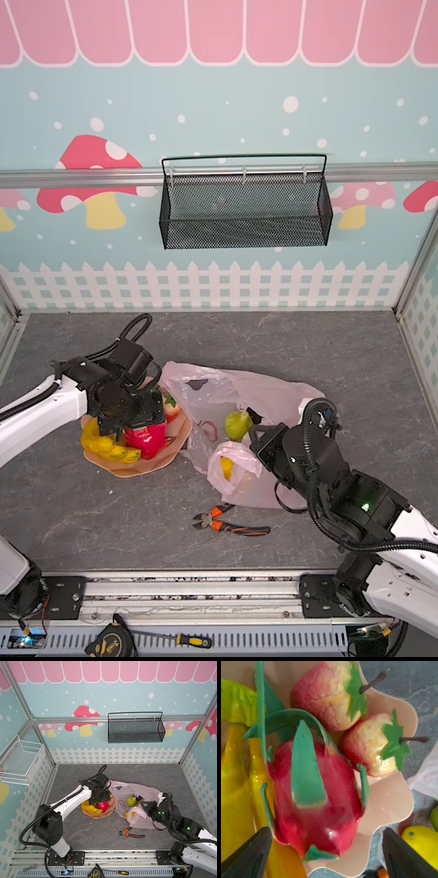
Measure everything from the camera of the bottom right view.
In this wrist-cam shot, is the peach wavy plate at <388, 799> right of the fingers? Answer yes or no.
Yes.
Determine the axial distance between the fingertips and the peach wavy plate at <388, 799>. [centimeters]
5.6 centimeters.
